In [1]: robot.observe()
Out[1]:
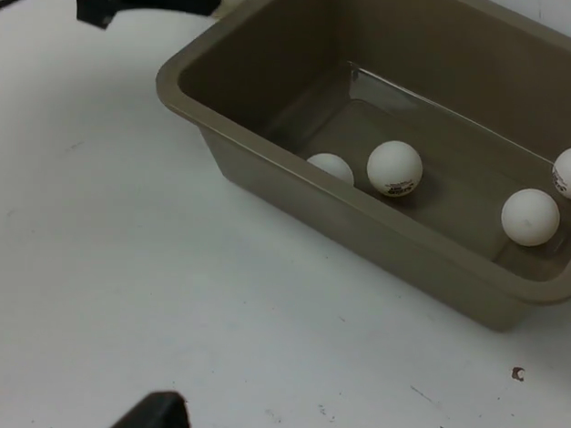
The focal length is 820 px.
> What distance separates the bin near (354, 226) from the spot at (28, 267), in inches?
approx 8.8in
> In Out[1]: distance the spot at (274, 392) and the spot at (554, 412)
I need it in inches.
Close to 6.8in.
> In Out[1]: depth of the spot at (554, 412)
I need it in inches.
About 19.4in.
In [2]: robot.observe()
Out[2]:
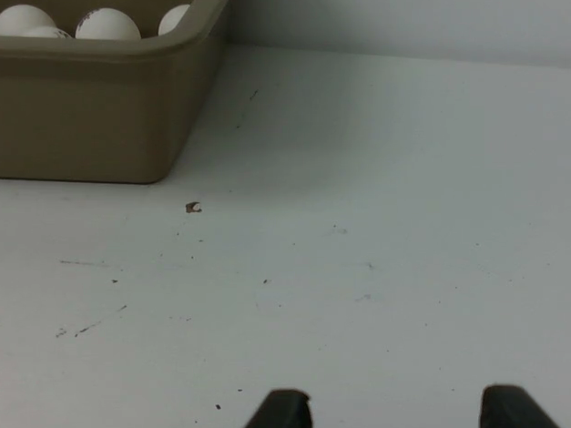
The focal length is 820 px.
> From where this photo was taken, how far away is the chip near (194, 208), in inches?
The camera is 17.0in from the chip near (194, 208).
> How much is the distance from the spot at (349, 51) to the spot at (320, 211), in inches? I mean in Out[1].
Close to 8.1in.
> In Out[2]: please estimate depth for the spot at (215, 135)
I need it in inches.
19.5in from the camera.
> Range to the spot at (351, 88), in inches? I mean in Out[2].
21.2in from the camera.
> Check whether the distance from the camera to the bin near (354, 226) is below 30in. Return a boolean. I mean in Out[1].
True
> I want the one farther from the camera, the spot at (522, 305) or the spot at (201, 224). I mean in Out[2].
I think the spot at (201, 224).
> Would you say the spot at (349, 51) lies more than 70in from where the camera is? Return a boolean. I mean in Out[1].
False
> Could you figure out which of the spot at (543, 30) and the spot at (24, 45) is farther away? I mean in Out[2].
The spot at (543, 30) is farther.
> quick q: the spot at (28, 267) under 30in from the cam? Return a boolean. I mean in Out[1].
True
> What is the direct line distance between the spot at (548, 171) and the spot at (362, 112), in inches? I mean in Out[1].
My estimate is 6.1in.
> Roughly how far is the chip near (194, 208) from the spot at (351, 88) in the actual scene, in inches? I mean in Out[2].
My estimate is 6.3in.
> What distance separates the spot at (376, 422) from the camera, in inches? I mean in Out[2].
Roughly 12.0in.
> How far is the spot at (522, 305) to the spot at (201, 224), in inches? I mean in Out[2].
About 6.4in.
